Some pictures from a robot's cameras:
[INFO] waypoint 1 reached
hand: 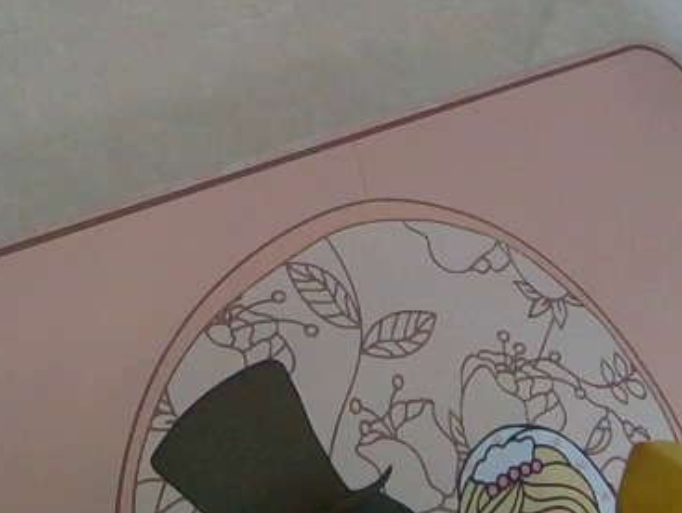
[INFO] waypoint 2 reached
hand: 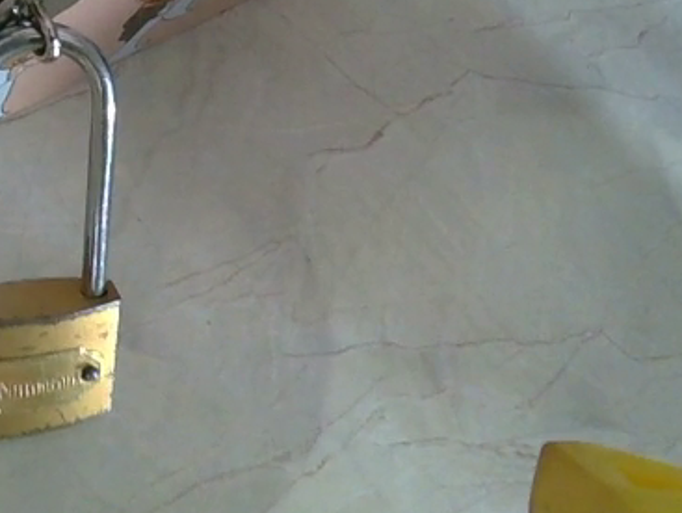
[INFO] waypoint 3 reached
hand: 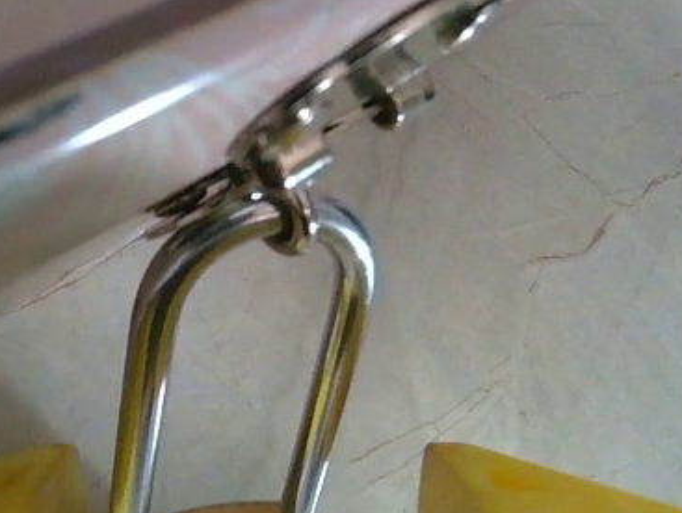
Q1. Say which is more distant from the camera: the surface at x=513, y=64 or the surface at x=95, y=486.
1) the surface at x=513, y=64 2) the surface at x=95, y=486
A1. 1)

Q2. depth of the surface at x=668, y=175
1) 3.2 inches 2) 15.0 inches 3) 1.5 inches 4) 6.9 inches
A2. 4)

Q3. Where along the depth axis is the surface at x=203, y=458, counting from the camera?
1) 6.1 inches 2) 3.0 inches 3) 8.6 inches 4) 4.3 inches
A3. 4)

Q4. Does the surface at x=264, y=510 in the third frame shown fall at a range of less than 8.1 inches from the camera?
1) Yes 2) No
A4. 1)

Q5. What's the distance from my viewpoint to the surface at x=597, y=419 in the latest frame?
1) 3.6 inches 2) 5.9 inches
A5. 2)

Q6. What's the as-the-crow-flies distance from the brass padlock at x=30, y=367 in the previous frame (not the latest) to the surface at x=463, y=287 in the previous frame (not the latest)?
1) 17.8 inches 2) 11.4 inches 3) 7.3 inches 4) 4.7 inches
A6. 4)

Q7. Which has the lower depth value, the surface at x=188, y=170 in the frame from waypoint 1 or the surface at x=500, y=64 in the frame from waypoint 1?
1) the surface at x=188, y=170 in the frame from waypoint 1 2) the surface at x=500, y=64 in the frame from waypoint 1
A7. 1)

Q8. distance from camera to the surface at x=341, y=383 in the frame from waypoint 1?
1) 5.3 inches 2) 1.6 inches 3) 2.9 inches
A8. 1)

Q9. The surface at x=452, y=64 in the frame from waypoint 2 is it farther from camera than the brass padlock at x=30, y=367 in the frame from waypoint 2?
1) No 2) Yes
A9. 2)

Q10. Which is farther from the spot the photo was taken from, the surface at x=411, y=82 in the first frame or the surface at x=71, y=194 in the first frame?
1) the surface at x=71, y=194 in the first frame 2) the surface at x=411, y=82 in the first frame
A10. 2)

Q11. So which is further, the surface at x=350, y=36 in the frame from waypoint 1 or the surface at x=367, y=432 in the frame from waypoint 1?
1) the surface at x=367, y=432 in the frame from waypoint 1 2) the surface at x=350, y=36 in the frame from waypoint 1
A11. 2)

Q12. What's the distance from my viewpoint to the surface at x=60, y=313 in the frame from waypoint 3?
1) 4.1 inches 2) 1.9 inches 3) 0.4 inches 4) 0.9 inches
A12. 1)

